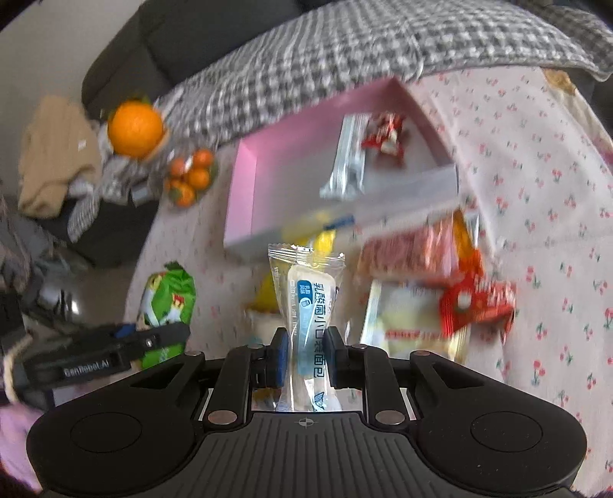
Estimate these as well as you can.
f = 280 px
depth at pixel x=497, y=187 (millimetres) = 234
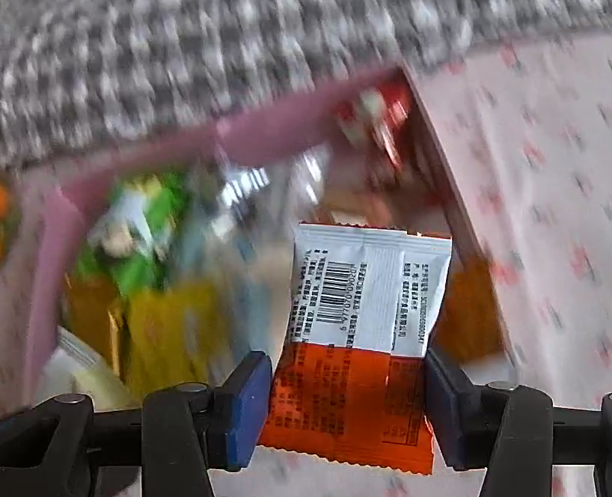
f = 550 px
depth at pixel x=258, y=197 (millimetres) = 315
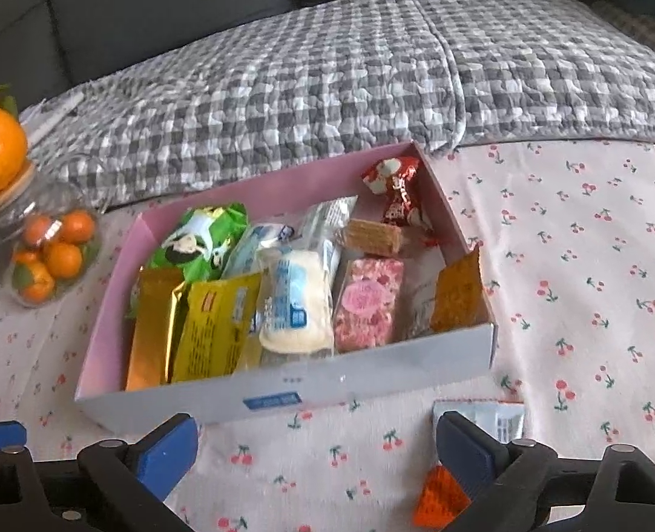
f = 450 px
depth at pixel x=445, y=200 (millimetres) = 292
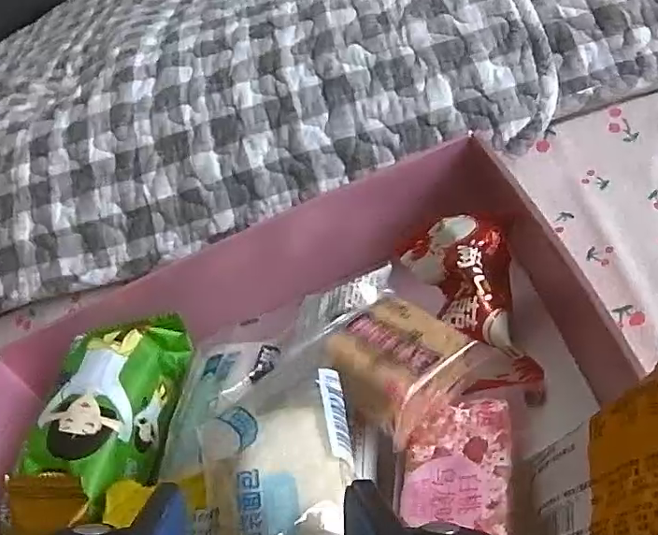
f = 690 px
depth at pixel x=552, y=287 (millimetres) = 246
